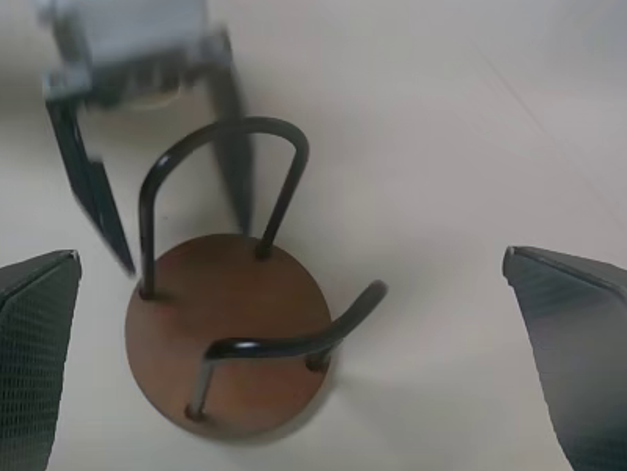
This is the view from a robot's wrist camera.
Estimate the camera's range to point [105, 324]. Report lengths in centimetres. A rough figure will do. 30 cm, roughly.
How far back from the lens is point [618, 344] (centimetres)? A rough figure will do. Roughly 8 cm from the viewpoint.
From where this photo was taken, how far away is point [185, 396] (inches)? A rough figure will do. I'd say 12 in.
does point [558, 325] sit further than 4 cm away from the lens yes
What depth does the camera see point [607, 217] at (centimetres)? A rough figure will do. About 40 cm.
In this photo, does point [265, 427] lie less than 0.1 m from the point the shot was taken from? no
